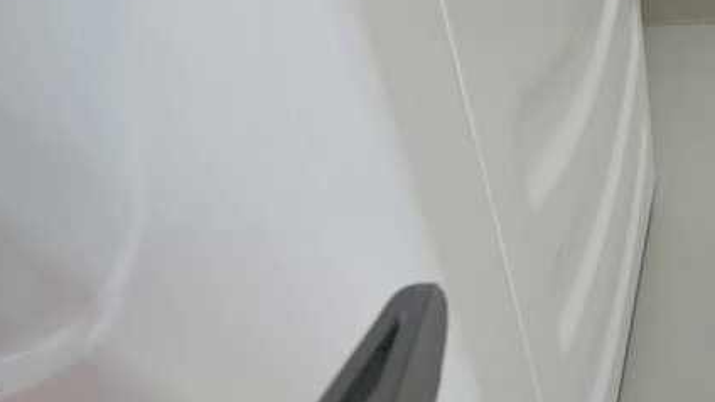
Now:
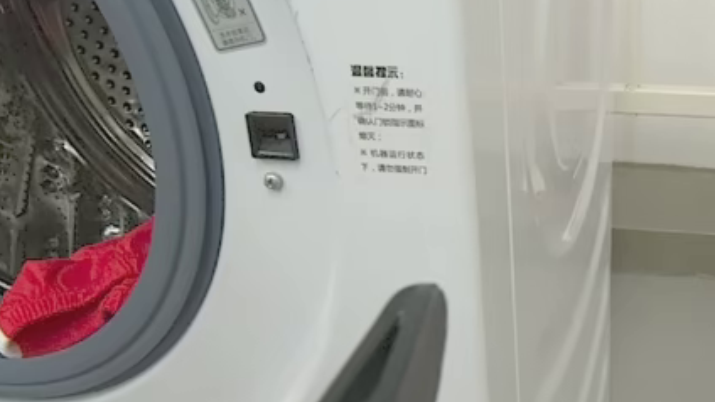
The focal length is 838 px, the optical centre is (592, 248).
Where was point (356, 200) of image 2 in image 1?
out of view
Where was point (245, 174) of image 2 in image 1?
out of view
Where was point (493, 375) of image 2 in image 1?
[416, 152]
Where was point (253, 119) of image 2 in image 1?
out of view
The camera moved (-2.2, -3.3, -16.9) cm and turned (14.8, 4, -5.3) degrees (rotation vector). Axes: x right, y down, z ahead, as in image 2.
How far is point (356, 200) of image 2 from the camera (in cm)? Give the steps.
Same point in image 1: out of view, so can't triangulate
Depth by eye ≈ 37.5 cm
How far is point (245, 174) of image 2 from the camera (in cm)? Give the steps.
Same point in image 1: out of view, so can't triangulate
Depth by eye ≈ 40.8 cm
